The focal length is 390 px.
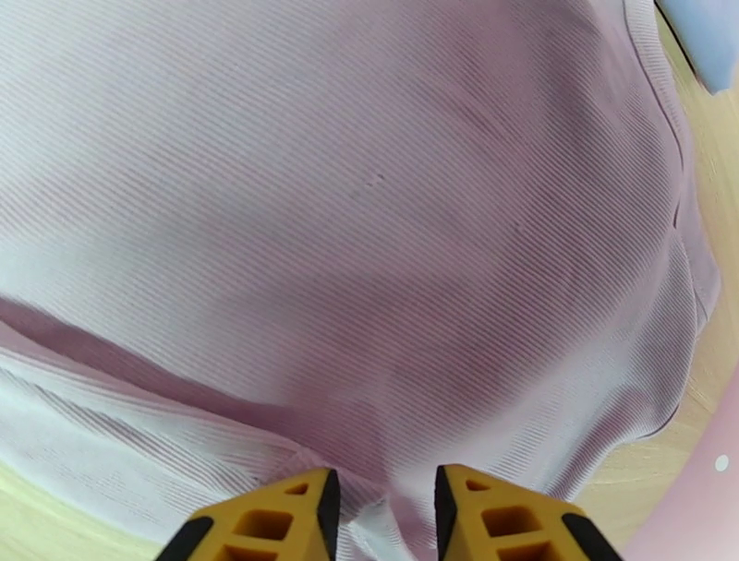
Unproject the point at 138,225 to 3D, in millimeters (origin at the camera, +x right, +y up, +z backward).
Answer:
(-59, 16, -78)

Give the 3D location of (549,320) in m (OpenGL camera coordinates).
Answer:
(0.057, -0.010, -0.125)

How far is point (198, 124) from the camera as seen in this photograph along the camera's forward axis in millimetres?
77

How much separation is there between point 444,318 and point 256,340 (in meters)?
0.054

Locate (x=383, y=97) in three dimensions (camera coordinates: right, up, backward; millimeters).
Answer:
(0, 49, -90)

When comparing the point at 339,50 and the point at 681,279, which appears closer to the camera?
the point at 339,50

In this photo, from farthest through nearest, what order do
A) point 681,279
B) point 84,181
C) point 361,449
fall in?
point 681,279, point 361,449, point 84,181

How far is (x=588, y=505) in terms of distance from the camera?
208 mm

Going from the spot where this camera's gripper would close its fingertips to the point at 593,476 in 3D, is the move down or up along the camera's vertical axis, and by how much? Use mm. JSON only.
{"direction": "down", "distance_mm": 66}

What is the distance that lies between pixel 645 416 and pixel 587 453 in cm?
3.7

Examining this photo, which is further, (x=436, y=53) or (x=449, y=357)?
(x=449, y=357)

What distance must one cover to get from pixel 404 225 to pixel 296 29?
0.195ft

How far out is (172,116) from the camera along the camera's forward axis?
0.074 metres

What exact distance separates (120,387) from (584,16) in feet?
0.602

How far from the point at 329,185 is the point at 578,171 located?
0.272 feet

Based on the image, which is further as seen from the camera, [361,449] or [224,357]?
[361,449]

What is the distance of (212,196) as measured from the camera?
0.083 m

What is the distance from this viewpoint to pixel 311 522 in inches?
2.49

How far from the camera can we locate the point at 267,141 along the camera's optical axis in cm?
8.4

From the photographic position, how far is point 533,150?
4.29 inches

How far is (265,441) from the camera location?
98 mm

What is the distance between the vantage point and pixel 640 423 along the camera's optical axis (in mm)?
157

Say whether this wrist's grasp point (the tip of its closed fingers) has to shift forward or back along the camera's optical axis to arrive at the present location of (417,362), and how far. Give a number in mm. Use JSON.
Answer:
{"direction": "forward", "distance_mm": 25}

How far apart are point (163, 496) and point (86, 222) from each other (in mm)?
86

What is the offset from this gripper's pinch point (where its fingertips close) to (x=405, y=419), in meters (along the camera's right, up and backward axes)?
(0.005, 0.009, -0.028)

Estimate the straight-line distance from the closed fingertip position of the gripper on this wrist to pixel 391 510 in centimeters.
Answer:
3.7

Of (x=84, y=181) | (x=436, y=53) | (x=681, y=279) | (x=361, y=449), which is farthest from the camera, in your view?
(x=681, y=279)
